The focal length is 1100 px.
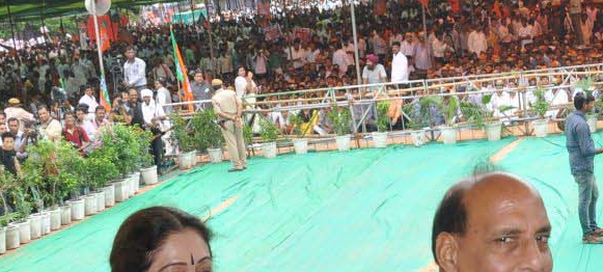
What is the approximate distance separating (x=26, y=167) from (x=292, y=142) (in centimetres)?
428

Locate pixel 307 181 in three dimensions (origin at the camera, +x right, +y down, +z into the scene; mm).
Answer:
(67, 453, 11103)

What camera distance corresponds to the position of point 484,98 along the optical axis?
13.1 m

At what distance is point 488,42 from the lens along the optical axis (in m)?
18.5

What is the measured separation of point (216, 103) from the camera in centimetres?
1269

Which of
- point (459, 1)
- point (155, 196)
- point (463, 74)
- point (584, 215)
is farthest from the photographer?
point (459, 1)

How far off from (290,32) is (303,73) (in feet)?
7.38

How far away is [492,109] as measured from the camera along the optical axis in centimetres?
1303

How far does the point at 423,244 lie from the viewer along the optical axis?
773cm

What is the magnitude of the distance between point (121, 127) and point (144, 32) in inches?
629

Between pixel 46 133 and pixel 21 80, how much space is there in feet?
36.2

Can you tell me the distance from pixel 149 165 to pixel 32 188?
8.10 feet

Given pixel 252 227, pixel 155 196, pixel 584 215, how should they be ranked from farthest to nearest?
pixel 155 196
pixel 252 227
pixel 584 215

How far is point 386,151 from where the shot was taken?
12668 millimetres

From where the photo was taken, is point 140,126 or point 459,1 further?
point 459,1

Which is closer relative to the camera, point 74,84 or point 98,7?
point 98,7

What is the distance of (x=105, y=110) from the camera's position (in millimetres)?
12428

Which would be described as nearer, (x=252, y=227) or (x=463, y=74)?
(x=252, y=227)

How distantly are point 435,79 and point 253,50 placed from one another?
641 cm

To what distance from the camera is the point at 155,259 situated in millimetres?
2124

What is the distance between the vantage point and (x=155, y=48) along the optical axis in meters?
24.2

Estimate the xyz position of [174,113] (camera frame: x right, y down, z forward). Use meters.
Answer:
(-1.49, -0.26, 13.42)

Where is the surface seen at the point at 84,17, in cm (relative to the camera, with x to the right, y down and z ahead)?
(-504, -278, 2687)
